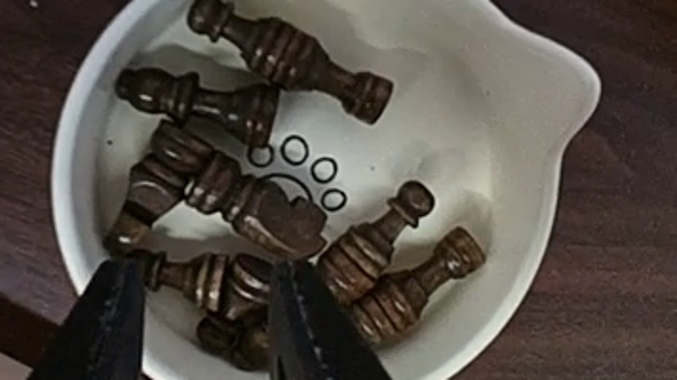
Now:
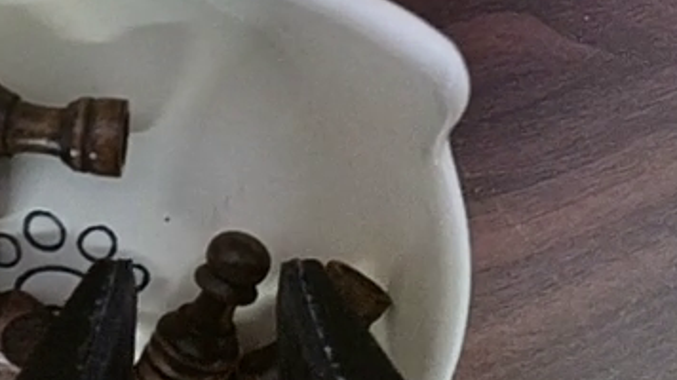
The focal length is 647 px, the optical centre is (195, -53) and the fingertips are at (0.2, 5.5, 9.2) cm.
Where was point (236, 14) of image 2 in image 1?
[464, 57]
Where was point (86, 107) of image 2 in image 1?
[372, 77]
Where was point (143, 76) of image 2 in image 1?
[396, 74]
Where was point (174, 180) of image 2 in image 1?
[387, 143]
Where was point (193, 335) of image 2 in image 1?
[376, 236]
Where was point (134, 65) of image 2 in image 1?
[392, 67]
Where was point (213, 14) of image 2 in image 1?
[445, 55]
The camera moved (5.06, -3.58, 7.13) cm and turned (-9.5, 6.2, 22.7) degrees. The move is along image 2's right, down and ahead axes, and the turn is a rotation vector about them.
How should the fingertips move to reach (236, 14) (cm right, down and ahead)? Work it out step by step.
Same point in image 1: (464, 57)
Lens distortion: large, but it mostly cancels out here
Corrected for the turn = (464, 57) rotated by (9.5, -6.2, -22.7) degrees = (386, -145)
Disparity in y = -145 - 14 = -159 px
Pixels from centre = -145 - (-53) = -92 px
Depth = (focal length * move down - pixels from centre * move ahead) / disparity = (647 * (-3.58) - (-92) * 7.13) / (-159) = (-2316.26 - (-655.96)) / (-159) = -1660.3 / (-159) = 10.4 cm
Right of the camera = (x - centre x) * depth / focal length = (236 - 195) * 10.4 / 647 = 0.7 cm
Down from the camera = (y - centre y) * depth / focal length = (14 - (-53)) * 10.4 / 647 = 1.1 cm
From the fingertips = (right, down, depth) - fingertips = (0.7, 1.1, 10.4) - (0.2, 5.5, 9.2) = (0.5, -4.4, 1.2) cm
Between the fingers? no
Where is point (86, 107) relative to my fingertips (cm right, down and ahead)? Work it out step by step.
Same point in image 1: (372, 77)
Lens distortion: small
Corrected for the turn = (372, 77) rotated by (9.5, -6.2, -22.7) degrees = (313, -93)
Disparity in x = 313 - 86 = 227 px
Pixels from centre = 313 - 195 = 118 px
Depth = (focal length * move right - pixels from centre * move ahead) / disparity = (647 * 5.06 - 118 * 7.13) / 227 = (3273.82 - 841.34) / 227 = 2432.48 / 227 = 10.7 cm
Right of the camera = (x - centre x) * depth / focal length = (86 - 195) * 10.7 / 647 = -1.8 cm
Down from the camera = (y - centre y) * depth / focal length = (107 - (-53)) * 10.7 / 647 = 2.6 cm
From the fingertips = (right, down, depth) - fingertips = (-1.8, 2.6, 10.7) - (0.2, 5.5, 9.2) = (-2.0, -2.9, 1.5) cm
Between the fingers? no
